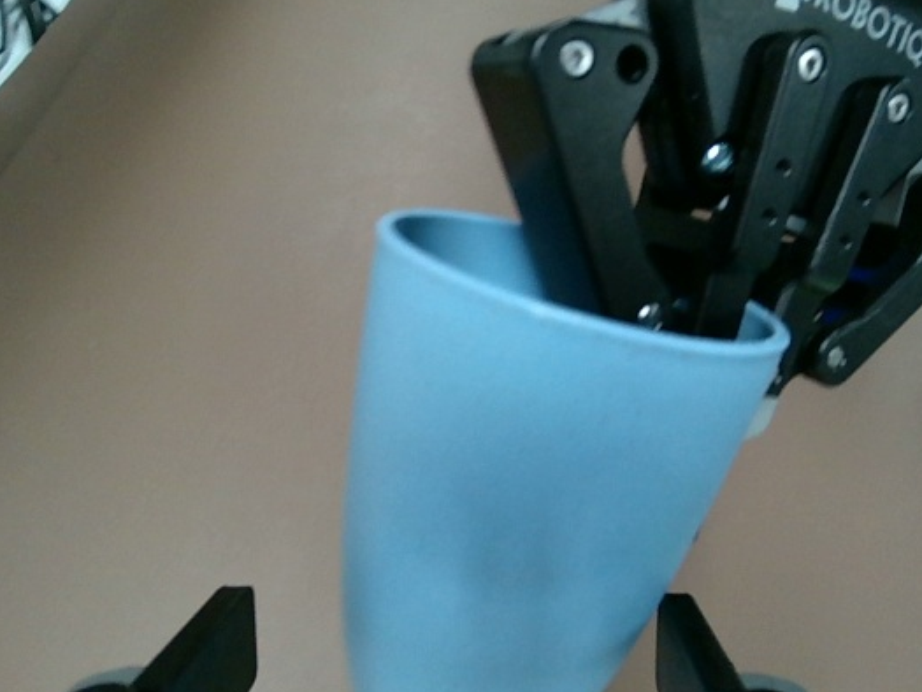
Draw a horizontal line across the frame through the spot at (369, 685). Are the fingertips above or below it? above
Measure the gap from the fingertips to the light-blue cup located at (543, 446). ~6.5 centimetres
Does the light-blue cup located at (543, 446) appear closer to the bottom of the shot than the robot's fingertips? no
